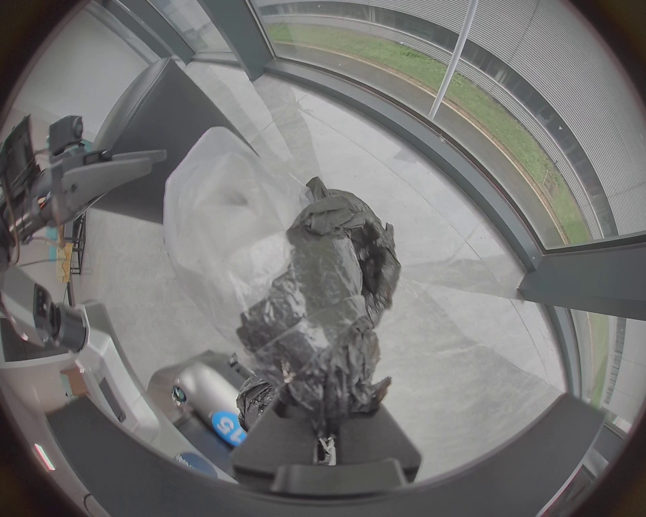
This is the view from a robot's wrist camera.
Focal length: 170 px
Distance from camera: which is greater, pixel (327, 135) or pixel (196, 312)? Pixel (196, 312)
Give the depth of pixel (458, 136) relative to the camera. Report lengths in cm. 37 cm
How far is pixel (451, 322) from where the picture was taken, in cm? 43 cm
Guess how far pixel (434, 217) is from the lens. Report lengths in cm. 45 cm
Pixel (434, 217) from pixel (327, 135), distance, in cm? 43 cm
Which of pixel (420, 152) and pixel (308, 124) is the camera farther from? Pixel (308, 124)
